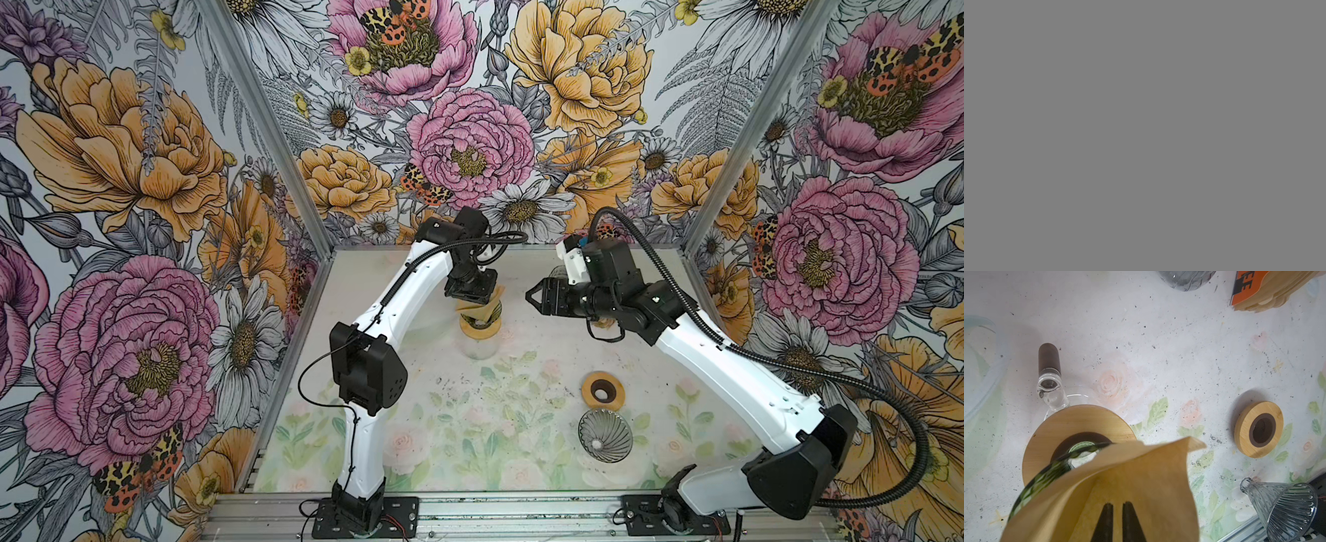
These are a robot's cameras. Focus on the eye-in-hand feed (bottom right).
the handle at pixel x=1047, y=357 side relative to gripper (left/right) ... left
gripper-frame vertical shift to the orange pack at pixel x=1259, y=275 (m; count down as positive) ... -0.133
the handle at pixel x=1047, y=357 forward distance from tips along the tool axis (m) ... 0.125
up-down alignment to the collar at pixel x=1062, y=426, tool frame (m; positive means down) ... -0.013
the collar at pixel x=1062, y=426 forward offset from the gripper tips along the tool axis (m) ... 0.064
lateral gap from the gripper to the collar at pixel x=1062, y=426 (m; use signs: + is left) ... +0.043
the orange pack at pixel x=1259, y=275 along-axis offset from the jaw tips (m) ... 0.246
